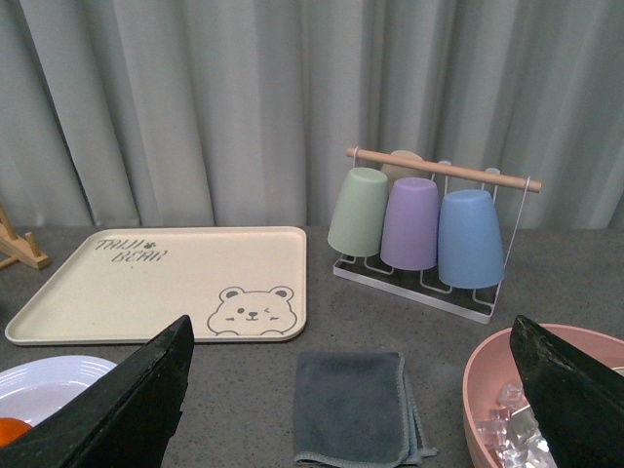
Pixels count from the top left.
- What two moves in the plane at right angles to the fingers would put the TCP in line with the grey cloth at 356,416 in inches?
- Roughly 1.4 inches right and 10.7 inches down.
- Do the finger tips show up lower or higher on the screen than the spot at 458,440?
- The finger tips are higher in the image.
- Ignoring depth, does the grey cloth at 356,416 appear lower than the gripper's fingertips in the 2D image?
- Yes.
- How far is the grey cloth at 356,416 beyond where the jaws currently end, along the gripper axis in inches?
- Looks like 6.5 inches.
